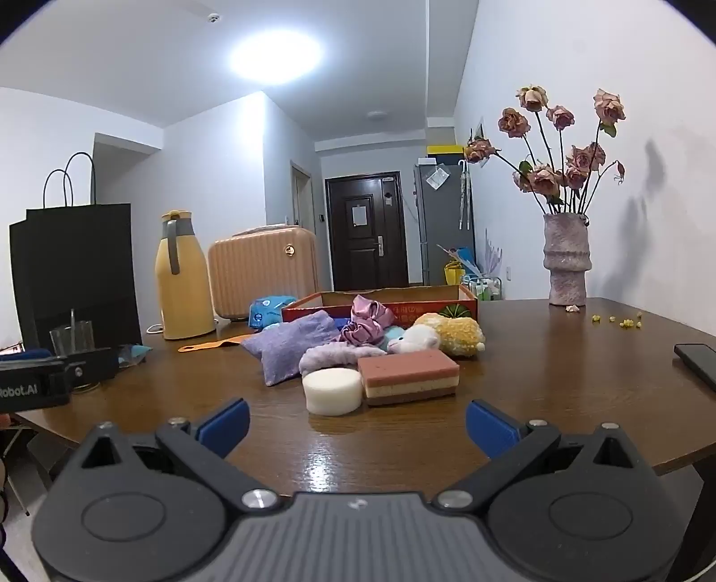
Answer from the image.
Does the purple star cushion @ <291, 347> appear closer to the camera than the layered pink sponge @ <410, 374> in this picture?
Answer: nope
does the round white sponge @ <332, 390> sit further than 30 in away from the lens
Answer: nope
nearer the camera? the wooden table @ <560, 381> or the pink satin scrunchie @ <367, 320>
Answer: the wooden table
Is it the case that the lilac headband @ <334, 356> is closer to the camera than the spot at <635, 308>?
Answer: yep
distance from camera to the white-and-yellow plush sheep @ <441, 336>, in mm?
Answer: 441 mm
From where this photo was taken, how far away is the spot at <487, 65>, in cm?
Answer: 159 cm
